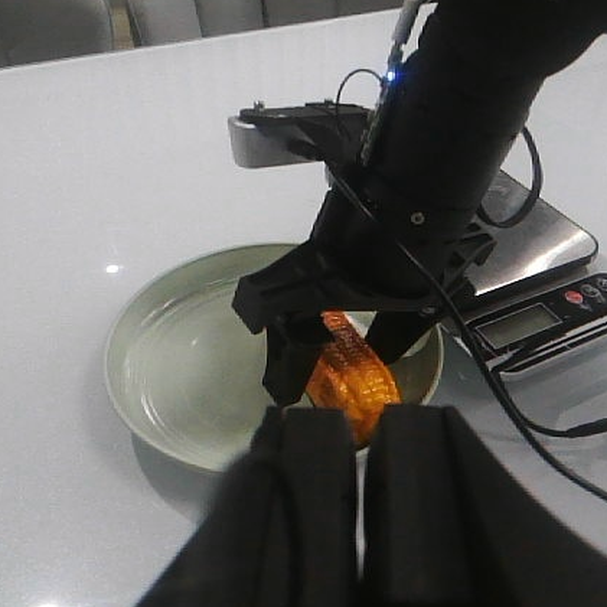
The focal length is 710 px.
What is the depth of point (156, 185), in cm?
61.1
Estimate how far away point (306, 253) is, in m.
0.33
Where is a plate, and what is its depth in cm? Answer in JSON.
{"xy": [182, 361], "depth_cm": 42.9}
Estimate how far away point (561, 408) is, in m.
0.43
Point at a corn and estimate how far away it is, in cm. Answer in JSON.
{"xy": [352, 382], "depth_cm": 37.4}
